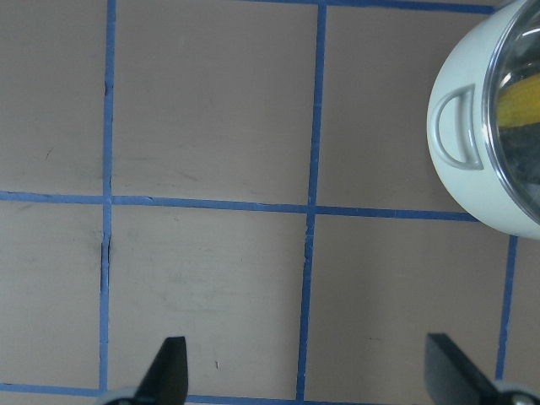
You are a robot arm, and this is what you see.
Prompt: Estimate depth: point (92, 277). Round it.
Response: 0.46 metres

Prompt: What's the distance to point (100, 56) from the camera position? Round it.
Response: 0.45 metres

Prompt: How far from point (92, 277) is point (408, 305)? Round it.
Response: 0.38 metres

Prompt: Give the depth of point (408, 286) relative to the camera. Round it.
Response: 0.46 metres

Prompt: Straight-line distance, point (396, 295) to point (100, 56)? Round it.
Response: 0.44 metres

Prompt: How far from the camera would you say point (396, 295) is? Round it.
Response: 0.46 metres

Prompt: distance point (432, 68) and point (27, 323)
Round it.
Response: 0.56 metres

